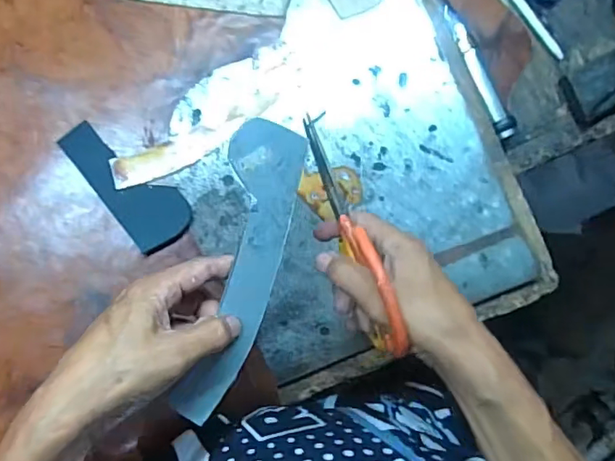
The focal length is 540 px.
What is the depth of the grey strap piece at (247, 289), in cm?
35.7
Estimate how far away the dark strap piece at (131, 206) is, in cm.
47.2
